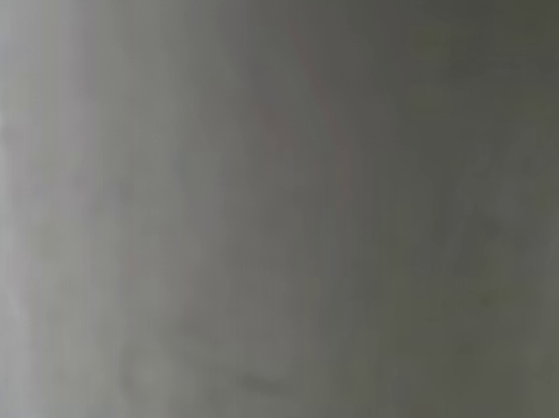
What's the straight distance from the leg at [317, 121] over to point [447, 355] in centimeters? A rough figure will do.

2 cm

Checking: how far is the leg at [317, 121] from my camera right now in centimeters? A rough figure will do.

5 cm

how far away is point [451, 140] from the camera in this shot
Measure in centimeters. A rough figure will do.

5 cm

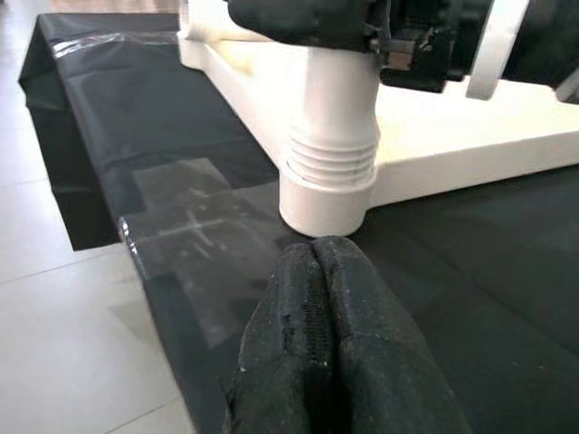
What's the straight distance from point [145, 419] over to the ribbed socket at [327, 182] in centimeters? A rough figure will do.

74 cm

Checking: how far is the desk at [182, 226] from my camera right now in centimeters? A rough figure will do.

20 cm

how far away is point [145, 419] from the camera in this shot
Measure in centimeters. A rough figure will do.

72 cm

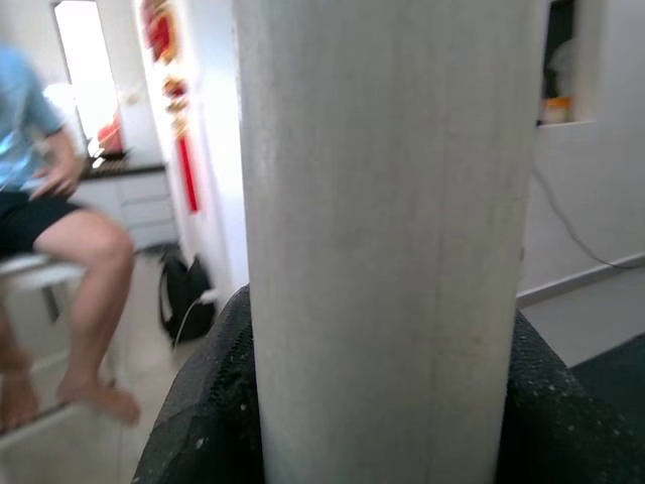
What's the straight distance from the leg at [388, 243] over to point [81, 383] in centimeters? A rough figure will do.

119 cm

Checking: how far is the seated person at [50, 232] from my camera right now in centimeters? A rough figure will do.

95 cm

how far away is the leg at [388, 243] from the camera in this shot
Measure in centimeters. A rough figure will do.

5 cm

